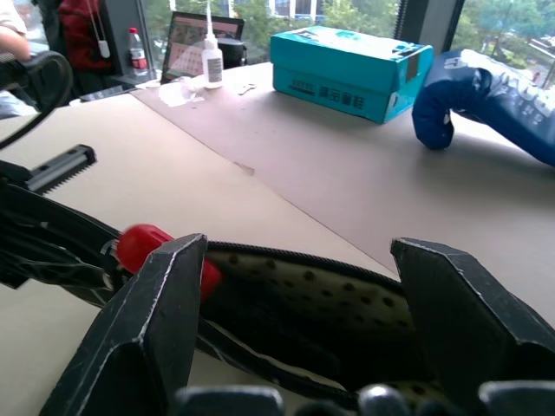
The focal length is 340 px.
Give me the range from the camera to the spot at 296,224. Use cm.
About 30.9 cm.

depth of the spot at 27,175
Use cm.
About 18.6 cm.

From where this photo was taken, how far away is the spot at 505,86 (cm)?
About 39.4 cm.

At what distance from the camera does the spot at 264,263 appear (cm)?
About 15.3 cm.

